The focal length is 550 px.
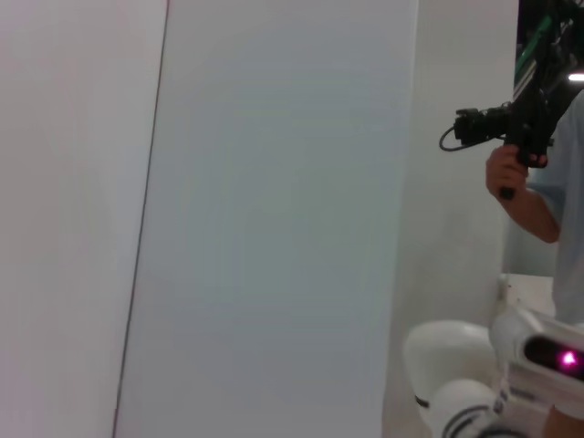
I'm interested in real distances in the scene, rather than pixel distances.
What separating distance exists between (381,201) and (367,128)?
11.1 centimetres

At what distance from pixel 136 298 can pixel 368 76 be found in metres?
0.483

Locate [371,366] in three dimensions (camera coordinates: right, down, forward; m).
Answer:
(0.126, 0.212, 0.817)

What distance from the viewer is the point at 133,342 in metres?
0.839

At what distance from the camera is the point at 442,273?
1.581 m

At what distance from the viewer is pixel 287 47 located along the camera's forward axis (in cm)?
84.2

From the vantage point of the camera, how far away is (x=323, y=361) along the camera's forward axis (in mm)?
815

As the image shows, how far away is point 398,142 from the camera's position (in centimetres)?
82.8

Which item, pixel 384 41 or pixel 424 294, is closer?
pixel 384 41

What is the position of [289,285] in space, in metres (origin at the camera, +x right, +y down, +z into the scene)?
(0.006, 0.095, 0.825)

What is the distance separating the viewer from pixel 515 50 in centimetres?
163.3

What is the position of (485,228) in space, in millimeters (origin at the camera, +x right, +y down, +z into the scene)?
(568, 20, 1589)

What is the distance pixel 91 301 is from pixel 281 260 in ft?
0.884

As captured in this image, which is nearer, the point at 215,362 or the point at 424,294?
the point at 215,362

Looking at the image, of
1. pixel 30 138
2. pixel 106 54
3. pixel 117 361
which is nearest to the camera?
pixel 30 138

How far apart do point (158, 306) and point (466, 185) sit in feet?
3.499

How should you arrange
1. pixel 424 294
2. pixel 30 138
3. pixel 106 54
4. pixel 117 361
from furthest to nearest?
pixel 424 294
pixel 117 361
pixel 106 54
pixel 30 138

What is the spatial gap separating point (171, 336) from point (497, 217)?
3.601ft

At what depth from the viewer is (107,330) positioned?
2.567 ft

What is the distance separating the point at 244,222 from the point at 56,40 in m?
0.356

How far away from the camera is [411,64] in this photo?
831 mm

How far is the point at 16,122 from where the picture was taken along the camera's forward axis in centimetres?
55.1

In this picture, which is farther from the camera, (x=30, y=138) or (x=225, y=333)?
(x=225, y=333)
